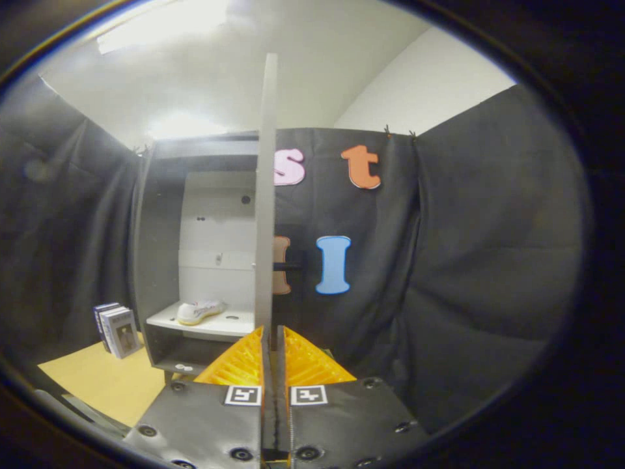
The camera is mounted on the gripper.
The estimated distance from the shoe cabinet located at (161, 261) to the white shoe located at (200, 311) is 0.25 m.
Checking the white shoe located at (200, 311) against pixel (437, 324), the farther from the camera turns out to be pixel (437, 324).
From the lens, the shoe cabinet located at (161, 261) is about 0.58 m away.
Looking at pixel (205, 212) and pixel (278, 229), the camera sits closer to pixel (205, 212).
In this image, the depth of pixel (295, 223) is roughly 1.02 m.
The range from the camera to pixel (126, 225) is 0.89 m.
